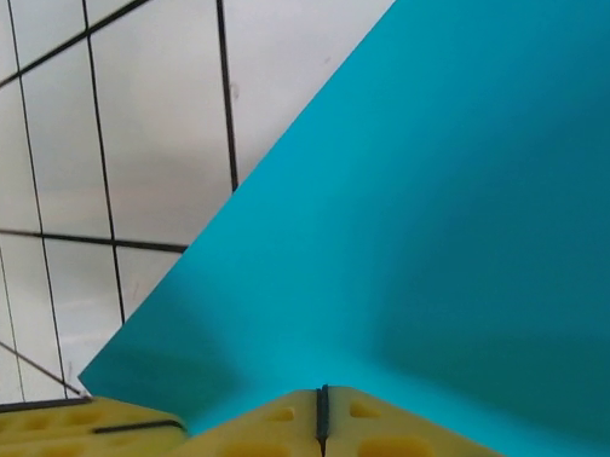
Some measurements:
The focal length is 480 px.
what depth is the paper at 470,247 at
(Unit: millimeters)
It's 112 millimeters away.
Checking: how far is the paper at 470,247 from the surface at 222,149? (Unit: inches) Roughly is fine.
Just about 4 inches.
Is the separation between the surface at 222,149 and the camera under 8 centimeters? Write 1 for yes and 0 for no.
0
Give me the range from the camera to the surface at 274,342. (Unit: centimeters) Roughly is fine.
Around 15 centimeters.
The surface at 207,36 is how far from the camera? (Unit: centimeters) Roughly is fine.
It's 17 centimeters away.
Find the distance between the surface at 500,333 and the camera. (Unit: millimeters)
Maybe 109 millimeters.
